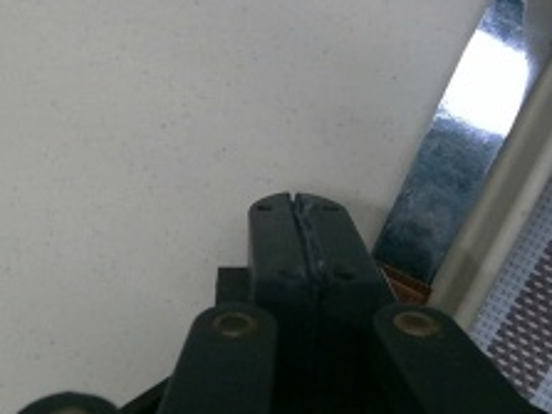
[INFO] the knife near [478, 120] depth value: 10.6 cm
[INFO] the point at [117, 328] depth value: 12.0 cm
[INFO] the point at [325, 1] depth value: 11.6 cm
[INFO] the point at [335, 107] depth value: 11.5 cm
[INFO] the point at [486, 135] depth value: 10.5 cm
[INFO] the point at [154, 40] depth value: 12.2 cm
